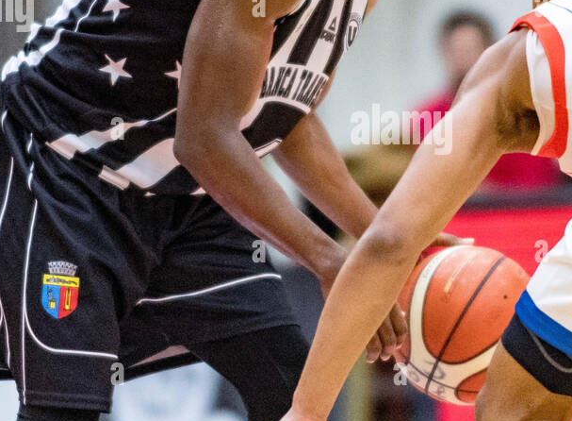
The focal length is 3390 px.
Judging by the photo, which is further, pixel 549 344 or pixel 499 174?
pixel 499 174

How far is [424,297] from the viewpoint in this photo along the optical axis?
7.84 metres

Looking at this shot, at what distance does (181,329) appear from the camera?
7.99 m

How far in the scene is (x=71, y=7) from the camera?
26.4 feet

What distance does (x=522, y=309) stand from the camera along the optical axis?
22.2ft

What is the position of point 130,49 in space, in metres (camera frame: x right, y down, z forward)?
(-0.35, -0.37, 7.74)

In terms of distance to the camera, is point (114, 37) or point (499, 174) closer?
point (114, 37)

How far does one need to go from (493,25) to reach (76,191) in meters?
9.58

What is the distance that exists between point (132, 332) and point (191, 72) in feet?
3.19

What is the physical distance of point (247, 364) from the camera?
315 inches

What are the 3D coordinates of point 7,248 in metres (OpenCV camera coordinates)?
(-0.63, 0.09, 7.66)

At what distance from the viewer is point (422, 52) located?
1854 centimetres

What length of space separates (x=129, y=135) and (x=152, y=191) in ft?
0.52

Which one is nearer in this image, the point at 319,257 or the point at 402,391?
the point at 319,257

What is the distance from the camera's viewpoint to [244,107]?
7.29 metres

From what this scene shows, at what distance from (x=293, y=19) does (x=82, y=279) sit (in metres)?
0.76

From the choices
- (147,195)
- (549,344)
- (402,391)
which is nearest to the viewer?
(549,344)

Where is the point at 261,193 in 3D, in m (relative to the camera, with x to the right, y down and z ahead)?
(-0.05, -0.04, 7.27)

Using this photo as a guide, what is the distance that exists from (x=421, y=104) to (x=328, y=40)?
8867 millimetres

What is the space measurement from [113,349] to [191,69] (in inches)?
28.6

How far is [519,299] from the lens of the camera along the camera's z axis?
275 inches

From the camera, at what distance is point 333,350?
6.80 metres

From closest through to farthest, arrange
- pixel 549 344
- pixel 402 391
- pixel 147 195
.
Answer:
1. pixel 549 344
2. pixel 147 195
3. pixel 402 391
